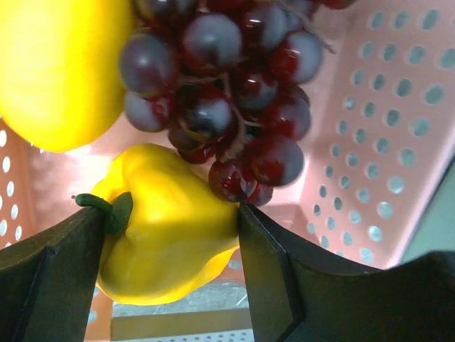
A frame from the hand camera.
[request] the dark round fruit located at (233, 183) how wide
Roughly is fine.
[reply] 0.02 m.
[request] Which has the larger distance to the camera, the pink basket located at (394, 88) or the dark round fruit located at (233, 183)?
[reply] The pink basket.
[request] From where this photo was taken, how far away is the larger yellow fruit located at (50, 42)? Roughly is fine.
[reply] 0.11 m.
